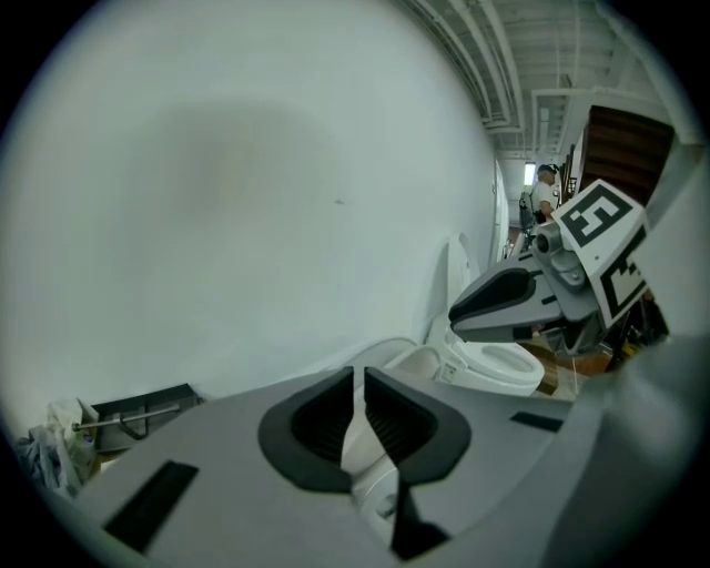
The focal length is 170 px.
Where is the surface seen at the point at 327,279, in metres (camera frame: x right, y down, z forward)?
(-0.066, -0.013, 0.415)

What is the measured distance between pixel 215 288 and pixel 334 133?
17.26 inches

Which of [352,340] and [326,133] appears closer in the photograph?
[326,133]

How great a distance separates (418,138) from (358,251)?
0.569 m

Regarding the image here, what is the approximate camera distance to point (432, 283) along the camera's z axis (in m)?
0.828

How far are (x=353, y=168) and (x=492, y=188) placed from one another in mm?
2578

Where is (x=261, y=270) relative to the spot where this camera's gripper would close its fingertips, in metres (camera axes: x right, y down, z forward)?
(-0.193, -0.081, 0.198)

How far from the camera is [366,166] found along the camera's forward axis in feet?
1.349

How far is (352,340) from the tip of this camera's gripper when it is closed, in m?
0.431

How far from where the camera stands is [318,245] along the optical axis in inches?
14.97

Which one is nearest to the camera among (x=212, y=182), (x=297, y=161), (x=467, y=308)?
(x=467, y=308)

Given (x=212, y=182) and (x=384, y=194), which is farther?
(x=384, y=194)

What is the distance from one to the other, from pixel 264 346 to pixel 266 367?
60 millimetres

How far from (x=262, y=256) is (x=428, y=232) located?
675 mm

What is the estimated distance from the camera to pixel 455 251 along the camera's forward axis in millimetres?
728

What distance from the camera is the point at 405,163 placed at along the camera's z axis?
1.668ft

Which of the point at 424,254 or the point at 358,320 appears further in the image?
the point at 424,254

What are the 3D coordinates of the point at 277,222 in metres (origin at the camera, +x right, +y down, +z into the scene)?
(-0.154, -0.124, 0.309)

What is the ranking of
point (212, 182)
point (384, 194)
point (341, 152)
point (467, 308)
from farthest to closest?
point (384, 194)
point (341, 152)
point (212, 182)
point (467, 308)

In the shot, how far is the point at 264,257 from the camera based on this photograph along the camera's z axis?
308mm

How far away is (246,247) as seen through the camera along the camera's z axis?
0.924 feet

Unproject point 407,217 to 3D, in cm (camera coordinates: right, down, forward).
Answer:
(19.7, -24.4, 57.7)

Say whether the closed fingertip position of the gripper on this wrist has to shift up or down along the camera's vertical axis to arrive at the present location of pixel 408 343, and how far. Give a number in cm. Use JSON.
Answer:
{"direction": "down", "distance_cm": 5.5}

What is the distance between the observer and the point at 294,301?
0.370 metres

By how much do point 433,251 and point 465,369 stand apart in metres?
0.600

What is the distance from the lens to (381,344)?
0.237 meters

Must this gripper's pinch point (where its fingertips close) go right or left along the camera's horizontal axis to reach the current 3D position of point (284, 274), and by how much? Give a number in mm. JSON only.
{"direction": "left", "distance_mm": 157}
